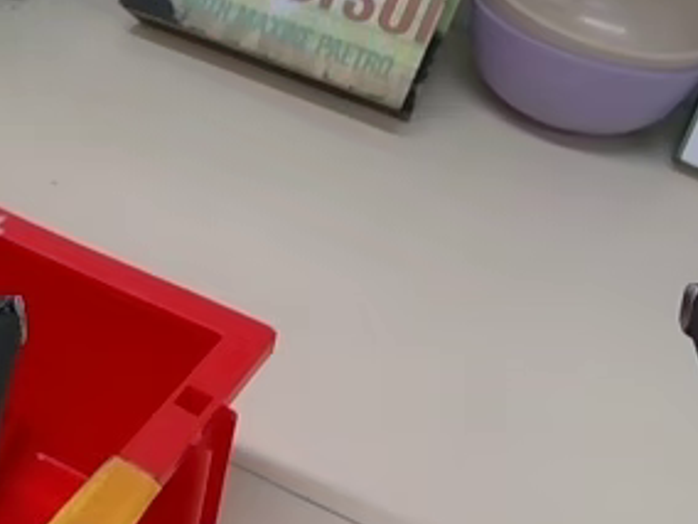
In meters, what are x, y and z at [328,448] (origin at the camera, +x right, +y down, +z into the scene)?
(-0.007, 0.062, 0.325)

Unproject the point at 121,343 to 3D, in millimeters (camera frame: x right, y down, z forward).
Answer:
(-60, 22, 254)

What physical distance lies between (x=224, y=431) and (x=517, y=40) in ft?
1.09

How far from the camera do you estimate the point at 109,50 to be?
519 mm

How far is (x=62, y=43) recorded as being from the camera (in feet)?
1.69

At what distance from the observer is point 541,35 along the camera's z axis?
498 millimetres

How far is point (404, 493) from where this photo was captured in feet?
1.04

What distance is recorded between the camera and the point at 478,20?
0.53 metres

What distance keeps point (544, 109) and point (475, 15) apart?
63 millimetres

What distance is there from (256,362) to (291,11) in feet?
1.02

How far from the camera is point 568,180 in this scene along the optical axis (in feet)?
1.69

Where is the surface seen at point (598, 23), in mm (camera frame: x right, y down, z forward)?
(145, -140, 578)

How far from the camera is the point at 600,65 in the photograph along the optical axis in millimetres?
498

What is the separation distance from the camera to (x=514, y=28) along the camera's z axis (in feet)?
1.66

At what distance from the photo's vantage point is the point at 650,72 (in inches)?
19.78
